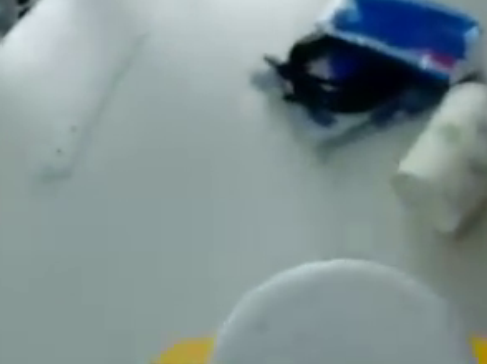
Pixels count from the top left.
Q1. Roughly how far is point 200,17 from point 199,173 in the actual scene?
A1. Around 10.5 inches

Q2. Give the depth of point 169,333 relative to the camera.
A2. Around 8.5 inches

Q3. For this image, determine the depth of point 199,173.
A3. Around 11.2 inches

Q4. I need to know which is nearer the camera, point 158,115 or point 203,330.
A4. Point 203,330

